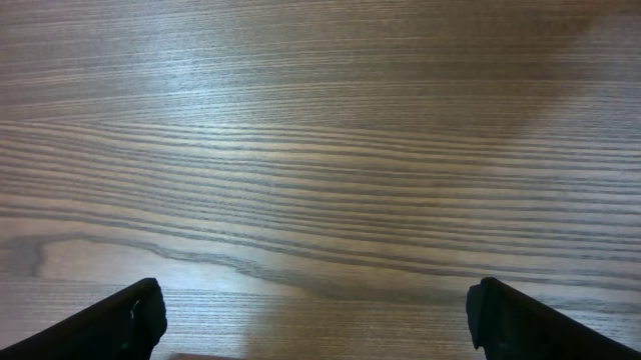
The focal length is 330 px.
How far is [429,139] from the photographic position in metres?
0.266

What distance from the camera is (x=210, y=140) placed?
28.5 cm

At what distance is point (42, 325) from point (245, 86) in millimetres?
309

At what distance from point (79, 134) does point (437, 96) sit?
1.049ft

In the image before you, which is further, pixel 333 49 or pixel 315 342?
pixel 315 342

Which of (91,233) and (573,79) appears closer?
(573,79)

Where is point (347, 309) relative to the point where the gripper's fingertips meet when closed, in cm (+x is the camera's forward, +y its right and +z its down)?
(19.0, 2.3, 8.0)

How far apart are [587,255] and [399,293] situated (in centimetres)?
15.4

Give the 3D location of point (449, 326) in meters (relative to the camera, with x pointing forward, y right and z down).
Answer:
(0.278, 0.109, 0.125)

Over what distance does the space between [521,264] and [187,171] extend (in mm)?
296

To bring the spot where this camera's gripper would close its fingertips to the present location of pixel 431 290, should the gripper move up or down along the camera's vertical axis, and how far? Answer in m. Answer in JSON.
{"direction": "down", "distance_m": 0.060}

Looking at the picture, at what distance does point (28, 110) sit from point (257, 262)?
257 millimetres

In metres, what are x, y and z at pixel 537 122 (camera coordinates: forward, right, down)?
(0.256, 0.171, -0.047)

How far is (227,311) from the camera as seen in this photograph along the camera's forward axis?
29.7 centimetres

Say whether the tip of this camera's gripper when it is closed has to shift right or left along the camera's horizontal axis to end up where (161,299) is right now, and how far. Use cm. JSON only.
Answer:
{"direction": "left", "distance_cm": 4.6}

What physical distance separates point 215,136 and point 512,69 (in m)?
0.250

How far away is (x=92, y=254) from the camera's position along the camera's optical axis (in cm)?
30.5

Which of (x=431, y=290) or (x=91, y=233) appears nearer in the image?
(x=431, y=290)

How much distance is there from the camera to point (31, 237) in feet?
1.018

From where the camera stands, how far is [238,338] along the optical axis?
0.298m

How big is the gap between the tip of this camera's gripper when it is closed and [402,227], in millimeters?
192

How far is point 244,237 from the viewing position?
289 mm

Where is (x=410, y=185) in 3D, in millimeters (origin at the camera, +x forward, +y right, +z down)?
(271, 73, 4)

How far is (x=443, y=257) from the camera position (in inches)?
10.75

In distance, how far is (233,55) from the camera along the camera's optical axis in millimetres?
276
